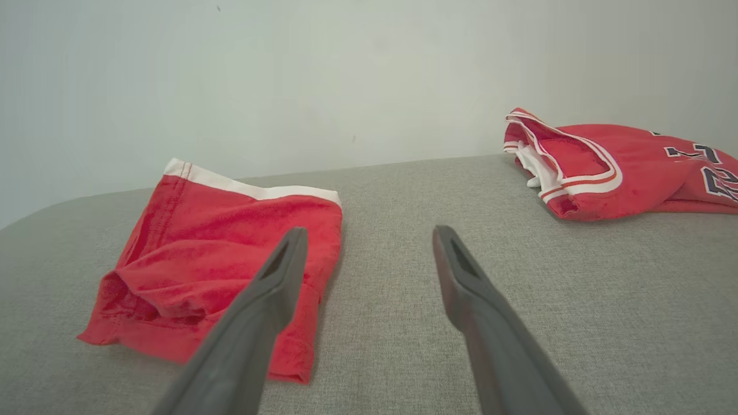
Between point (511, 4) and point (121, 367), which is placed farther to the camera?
point (511, 4)

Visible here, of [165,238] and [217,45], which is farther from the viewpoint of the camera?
[217,45]

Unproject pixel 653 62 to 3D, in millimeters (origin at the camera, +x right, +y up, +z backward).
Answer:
(472, 242, -507)

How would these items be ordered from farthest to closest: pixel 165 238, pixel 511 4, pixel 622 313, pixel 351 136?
1. pixel 351 136
2. pixel 511 4
3. pixel 165 238
4. pixel 622 313

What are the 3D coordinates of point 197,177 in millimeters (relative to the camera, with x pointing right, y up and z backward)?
(-147, 25, -279)

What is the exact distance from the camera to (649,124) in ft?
1.806

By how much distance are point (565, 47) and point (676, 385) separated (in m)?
0.540

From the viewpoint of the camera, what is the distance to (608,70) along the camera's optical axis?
0.523m

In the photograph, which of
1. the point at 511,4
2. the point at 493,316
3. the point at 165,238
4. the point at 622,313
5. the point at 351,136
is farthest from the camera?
the point at 351,136

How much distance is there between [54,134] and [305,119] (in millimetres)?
549

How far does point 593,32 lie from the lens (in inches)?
19.82

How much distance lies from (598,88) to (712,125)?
0.764 feet

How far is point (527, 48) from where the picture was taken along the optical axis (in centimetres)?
52.7

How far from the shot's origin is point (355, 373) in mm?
177

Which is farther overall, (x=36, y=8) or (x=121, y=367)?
(x=36, y=8)

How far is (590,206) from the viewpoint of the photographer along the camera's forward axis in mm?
247

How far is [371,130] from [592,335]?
0.510 metres

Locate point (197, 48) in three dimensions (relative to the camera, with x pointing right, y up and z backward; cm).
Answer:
(-30.6, 28.4, -58.7)

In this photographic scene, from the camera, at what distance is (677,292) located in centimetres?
19.3

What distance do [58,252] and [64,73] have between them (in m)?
0.503

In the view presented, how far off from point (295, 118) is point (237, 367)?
60.8cm

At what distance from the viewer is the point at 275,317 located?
3.25 inches

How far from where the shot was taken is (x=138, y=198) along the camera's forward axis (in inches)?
17.14
